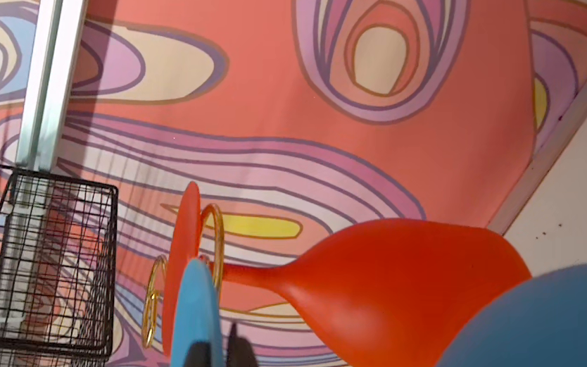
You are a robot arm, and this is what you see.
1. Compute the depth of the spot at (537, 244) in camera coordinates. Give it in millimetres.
around 486 mm
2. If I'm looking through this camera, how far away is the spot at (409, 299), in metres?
around 0.242 m
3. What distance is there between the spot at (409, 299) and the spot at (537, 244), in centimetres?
around 29.3 cm
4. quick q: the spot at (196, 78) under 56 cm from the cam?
yep
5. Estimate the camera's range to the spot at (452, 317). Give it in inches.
around 9.6 in
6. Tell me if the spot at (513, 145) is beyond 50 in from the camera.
nope
